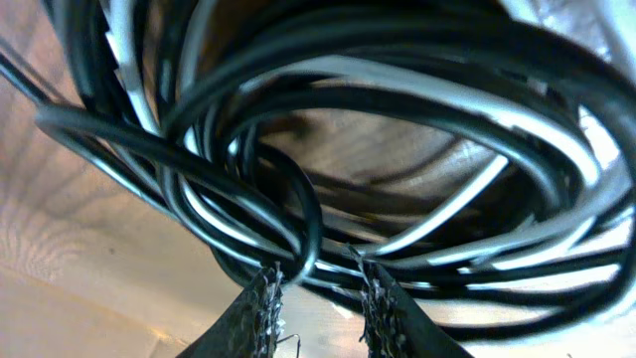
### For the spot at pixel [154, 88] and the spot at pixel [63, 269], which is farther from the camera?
The spot at pixel [63, 269]

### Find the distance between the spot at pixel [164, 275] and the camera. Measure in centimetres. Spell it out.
Twenty-seven centimetres

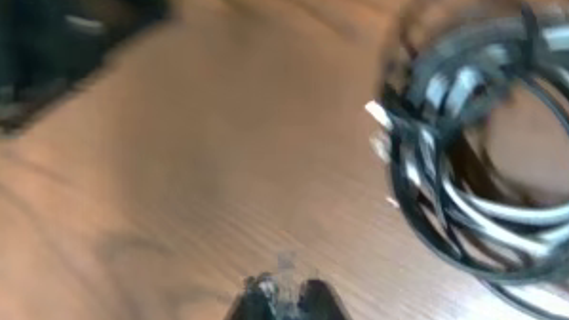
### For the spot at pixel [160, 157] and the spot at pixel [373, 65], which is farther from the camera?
The spot at pixel [160, 157]

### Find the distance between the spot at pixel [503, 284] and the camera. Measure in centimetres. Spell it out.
Twenty-seven centimetres

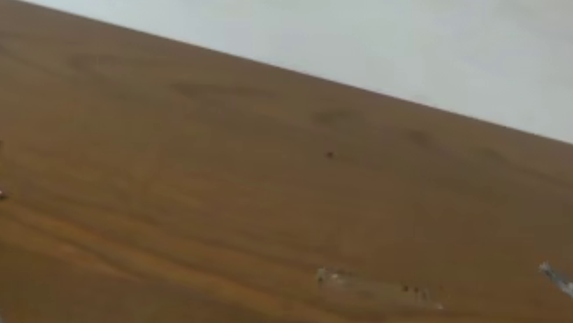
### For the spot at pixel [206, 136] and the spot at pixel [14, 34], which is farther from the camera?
The spot at pixel [14, 34]

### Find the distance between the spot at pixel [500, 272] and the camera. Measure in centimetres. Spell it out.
Forty centimetres

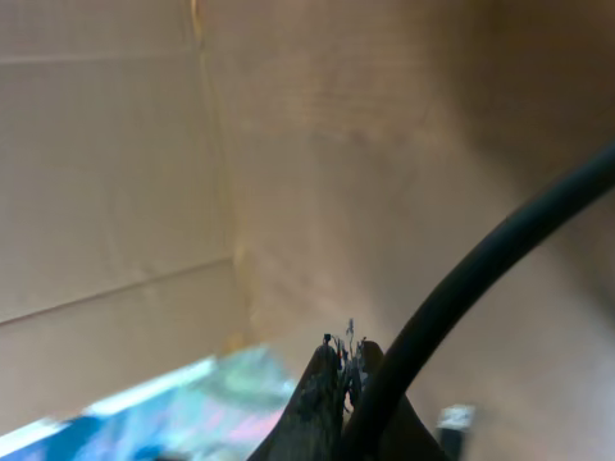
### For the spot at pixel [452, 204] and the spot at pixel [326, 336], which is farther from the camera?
The spot at pixel [326, 336]

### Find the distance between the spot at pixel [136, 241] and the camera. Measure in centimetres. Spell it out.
Seventy-six centimetres

